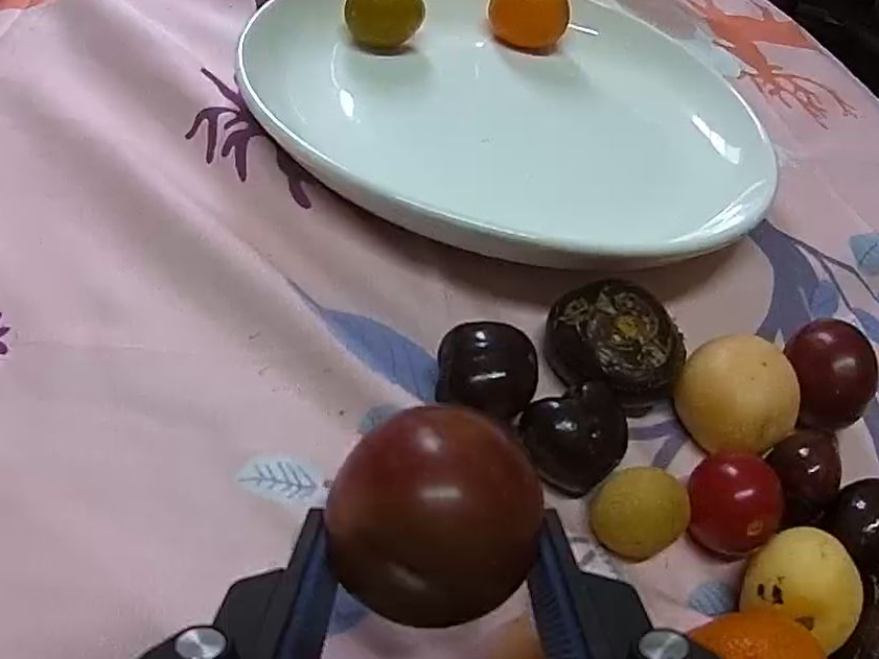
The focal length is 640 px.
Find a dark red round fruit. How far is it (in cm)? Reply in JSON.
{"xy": [436, 514], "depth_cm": 10.1}
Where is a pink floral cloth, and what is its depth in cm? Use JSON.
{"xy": [13, 326], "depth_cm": 18.5}
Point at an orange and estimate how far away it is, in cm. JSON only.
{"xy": [527, 9], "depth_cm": 31.4}
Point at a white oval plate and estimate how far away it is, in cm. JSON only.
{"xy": [535, 169], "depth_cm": 26.8}
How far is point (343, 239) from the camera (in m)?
0.223
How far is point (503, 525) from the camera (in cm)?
10.4
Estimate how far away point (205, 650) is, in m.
0.074
